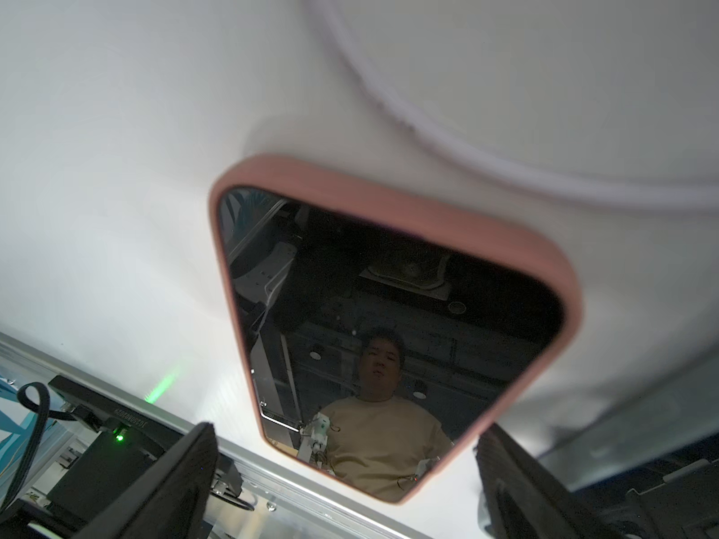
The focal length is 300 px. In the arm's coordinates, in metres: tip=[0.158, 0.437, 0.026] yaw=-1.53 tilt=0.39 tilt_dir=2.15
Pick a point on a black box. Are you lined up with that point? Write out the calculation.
Black box: pixel (125, 422)
Spot straight below the gripper: (355, 414)
Error right in the picture ≈ -0.193 m
Error up in the picture ≈ -0.144 m
Picture right, in the arm's axes = (cos(yaw), sin(yaw)) = (cos(-1.53), sin(-1.53)) = (0.041, -0.999)
Picture up, in the arm's axes = (-sin(yaw), cos(yaw)) = (0.999, 0.041)
Move = error right · picture right + error up · picture up = -0.193 · (0.041, -0.999) + (-0.144) · (0.999, 0.041) = (-0.152, 0.187) m
Target = tip + move = (0.158, 0.437) + (-0.152, 0.187) = (0.006, 0.624) m
Distance to move = √((-0.152)² + 0.187²) = 0.241 m
Lined up (within 0.02 m)? 0.241 ≥ 0.02, so no
